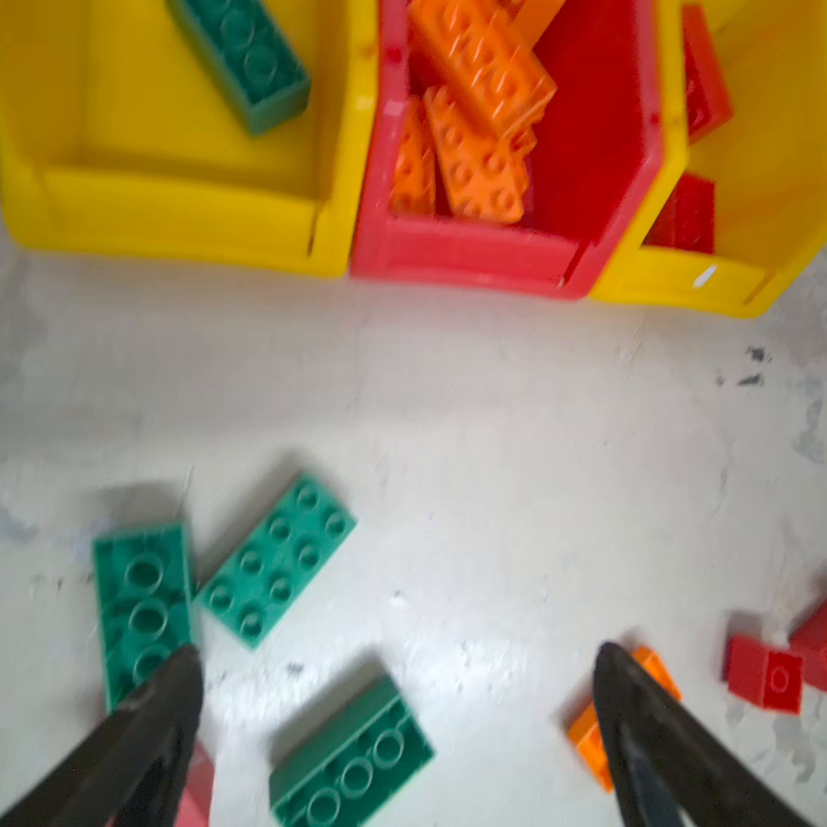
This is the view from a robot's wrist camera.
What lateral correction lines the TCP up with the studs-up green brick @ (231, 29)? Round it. The lateral move that lines the hand up with the studs-up green brick @ (231, 29) is 7 centimetres to the left.
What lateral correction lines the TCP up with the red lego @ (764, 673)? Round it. The lateral move that lines the hand up with the red lego @ (764, 673) is 21 centimetres to the right.
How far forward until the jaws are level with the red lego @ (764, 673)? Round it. Ignoring sideways offset, the red lego @ (764, 673) is ahead of the fingertips along the gripper's axis by 10 centimetres.
